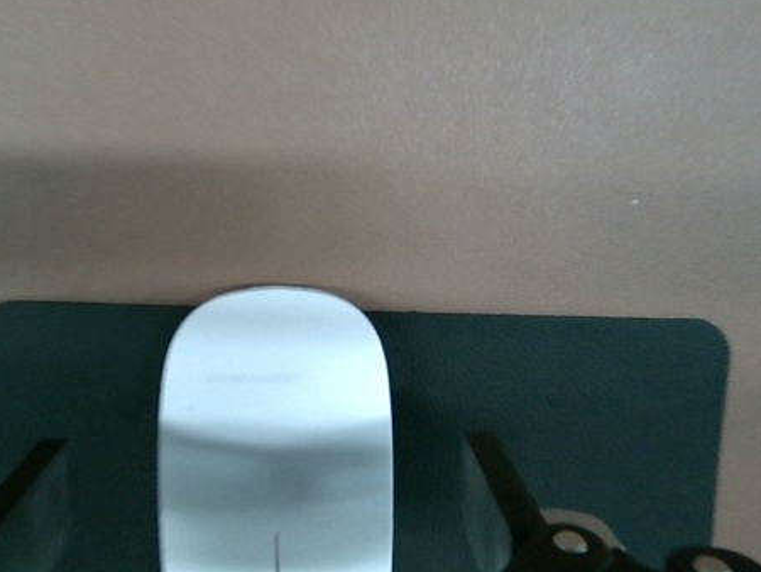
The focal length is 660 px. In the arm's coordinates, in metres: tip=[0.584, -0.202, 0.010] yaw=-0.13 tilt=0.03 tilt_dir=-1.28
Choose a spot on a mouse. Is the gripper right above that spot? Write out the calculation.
Mouse: at (274, 439)
Spot straight below the gripper: (271, 448)
Offset right in the picture ≈ 0.001 m
Offset up in the picture ≈ 0.003 m
Picture right, in the arm's axes = (cos(yaw), sin(yaw)) = (cos(-0.13), sin(-0.13)) = (0.992, -0.130)
Picture up, in the arm's axes = (-sin(yaw), cos(yaw)) = (0.130, 0.992)
Move = offset right × picture right + offset up × picture up = 0.001 × (0.992, -0.130) + 0.003 × (0.130, 0.992) = (0.001, 0.003) m
Target = tip + move = (0.584, -0.202) + (0.001, 0.003) = (0.585, -0.199) m
Distance to move = √(0.001² + 0.003²) = 0.003 m
Lined up (within 0.02 m)? 0.003 < 0.02, so yes
